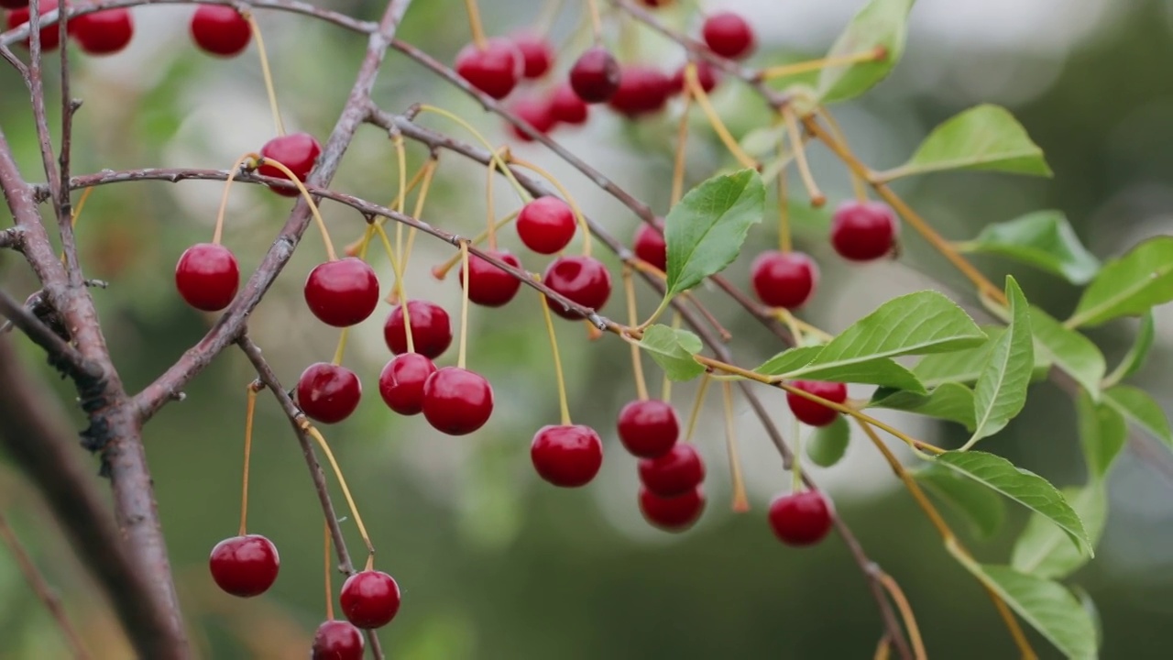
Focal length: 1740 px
### open gripper how much for the dark red cherry located at (244, 565)? (Unit: mm) No need to be exact.
17

### Tell me if the red cherry located at (566, 455) would slide into a 9 millimeters opening without touching the sides.
no

### Give me the width of the cherry located at (456, 401), please. (Unit: mm) No need to be exact.
17

### Is it the green leaf located at (1005, 371) or the serrated leaf located at (976, 146) that's farther from the camera?
serrated leaf

### The dark red cherry located at (244, 565) is how far from the serrated leaf located at (976, 146)? (Unit: mm) No need to be exact.
285

### Roughly how far is the cherry located at (456, 401) from the red cherry located at (566, 455) in the actual scene? (Unit: mm) No need to be exact.
56

### Find the depth of the red cherry located at (566, 455). (Unit: mm) No need to be exact.
454

